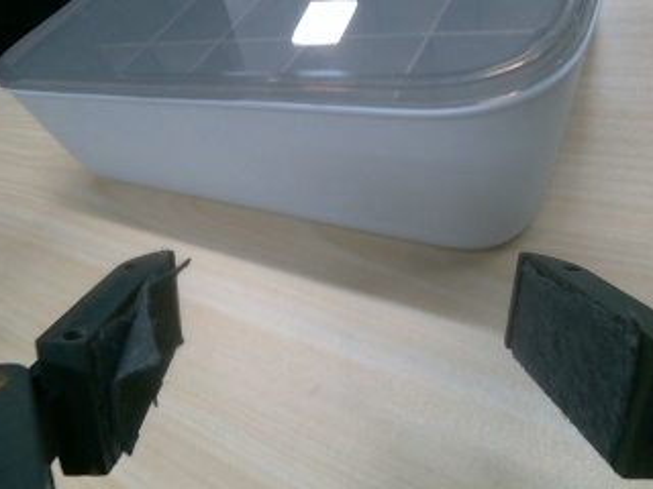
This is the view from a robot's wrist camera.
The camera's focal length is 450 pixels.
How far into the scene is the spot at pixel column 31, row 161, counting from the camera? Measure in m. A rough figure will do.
0.34 metres.
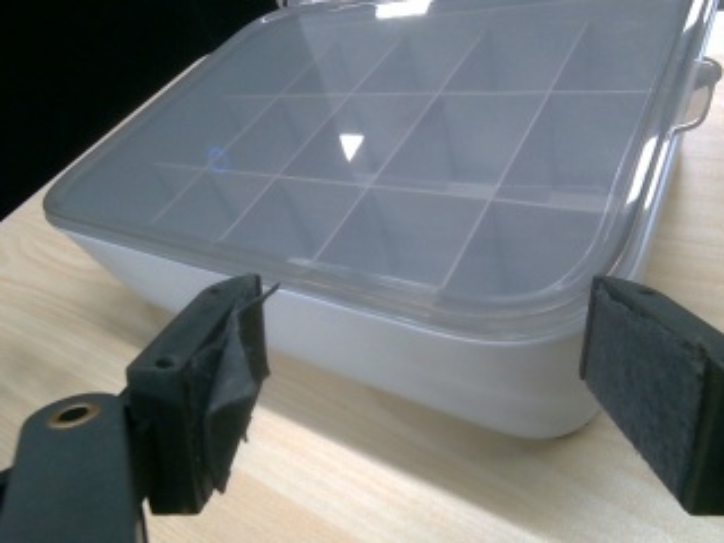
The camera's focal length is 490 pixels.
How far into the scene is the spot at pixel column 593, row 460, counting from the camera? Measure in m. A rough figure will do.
0.18 metres.
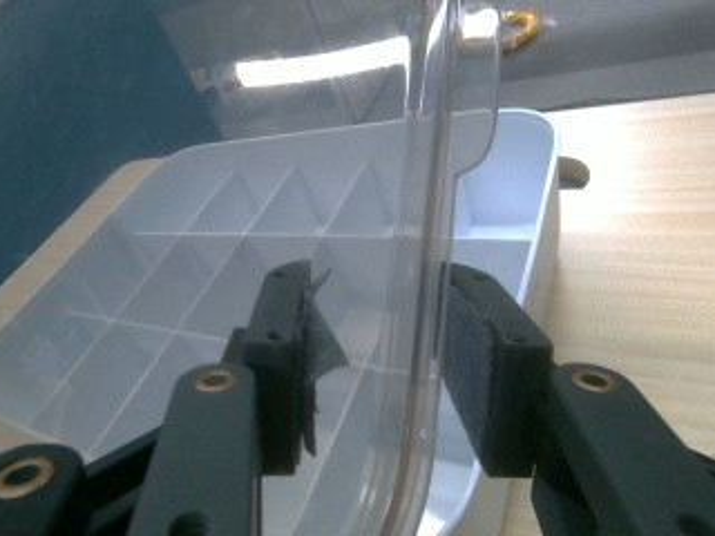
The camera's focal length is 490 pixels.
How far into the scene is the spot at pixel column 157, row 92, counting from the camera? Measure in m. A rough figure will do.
0.19 metres.
